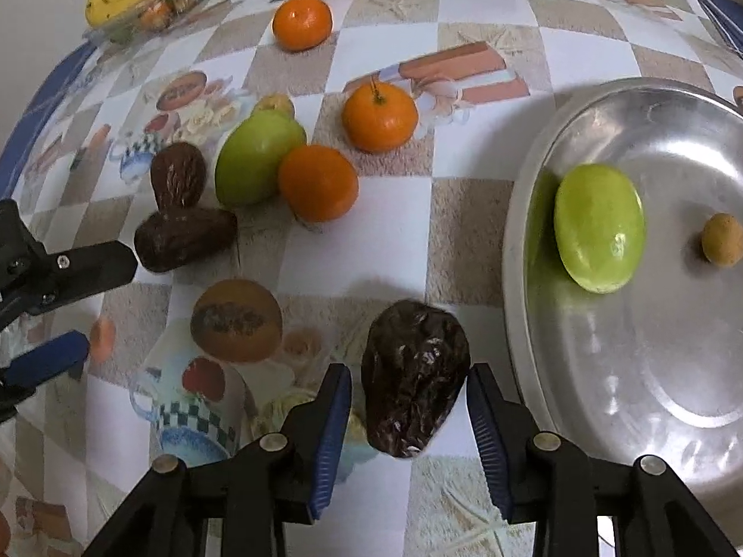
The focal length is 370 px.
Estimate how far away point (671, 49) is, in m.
0.175
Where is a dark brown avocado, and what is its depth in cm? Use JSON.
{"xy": [415, 377], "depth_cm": 10.7}
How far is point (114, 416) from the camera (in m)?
0.149
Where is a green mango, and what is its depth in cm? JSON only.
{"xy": [600, 227], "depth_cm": 11.9}
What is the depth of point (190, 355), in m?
0.156
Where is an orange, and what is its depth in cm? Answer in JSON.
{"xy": [302, 23], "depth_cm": 18.3}
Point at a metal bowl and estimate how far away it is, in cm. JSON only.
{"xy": [706, 383], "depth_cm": 12.4}
